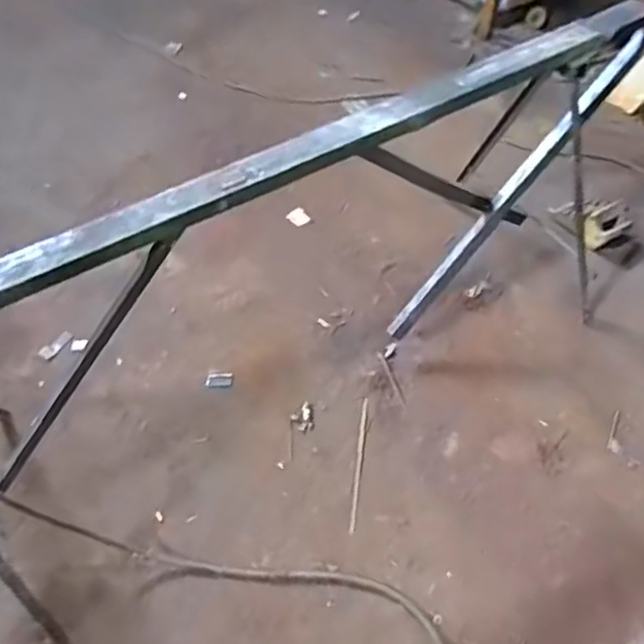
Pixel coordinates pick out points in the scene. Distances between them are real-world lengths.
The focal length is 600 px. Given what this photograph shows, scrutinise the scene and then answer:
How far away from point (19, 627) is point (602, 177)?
2139 mm

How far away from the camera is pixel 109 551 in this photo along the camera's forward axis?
1.395m

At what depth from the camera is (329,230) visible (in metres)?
2.075

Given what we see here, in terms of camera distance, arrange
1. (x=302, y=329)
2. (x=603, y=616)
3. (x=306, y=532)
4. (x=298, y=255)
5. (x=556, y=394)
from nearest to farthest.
(x=603, y=616), (x=306, y=532), (x=556, y=394), (x=302, y=329), (x=298, y=255)

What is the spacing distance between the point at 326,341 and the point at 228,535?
24.08 inches

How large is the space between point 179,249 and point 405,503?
3.655 ft

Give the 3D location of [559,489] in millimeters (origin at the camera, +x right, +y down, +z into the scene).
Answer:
(576, 405, 1446)

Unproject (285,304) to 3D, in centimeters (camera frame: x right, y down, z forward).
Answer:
(-11.7, -5.6, 189.6)

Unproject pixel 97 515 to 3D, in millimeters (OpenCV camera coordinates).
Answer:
(-528, 455, 1408)

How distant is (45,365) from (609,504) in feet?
5.228

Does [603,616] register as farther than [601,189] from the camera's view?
No

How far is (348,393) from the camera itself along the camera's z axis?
5.372 ft

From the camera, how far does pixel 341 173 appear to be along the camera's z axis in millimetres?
2229

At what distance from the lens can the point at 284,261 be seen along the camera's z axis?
2004 mm

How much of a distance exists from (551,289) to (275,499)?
3.338ft

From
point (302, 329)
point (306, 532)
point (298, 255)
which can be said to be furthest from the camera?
point (298, 255)

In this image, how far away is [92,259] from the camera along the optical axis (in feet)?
3.579

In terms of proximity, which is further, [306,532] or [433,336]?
[433,336]

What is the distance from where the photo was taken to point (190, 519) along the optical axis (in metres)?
1.459

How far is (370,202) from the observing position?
2.110 metres

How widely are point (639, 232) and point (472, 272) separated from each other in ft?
1.868

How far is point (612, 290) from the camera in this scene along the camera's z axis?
1.808m

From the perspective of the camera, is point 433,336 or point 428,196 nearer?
point 433,336
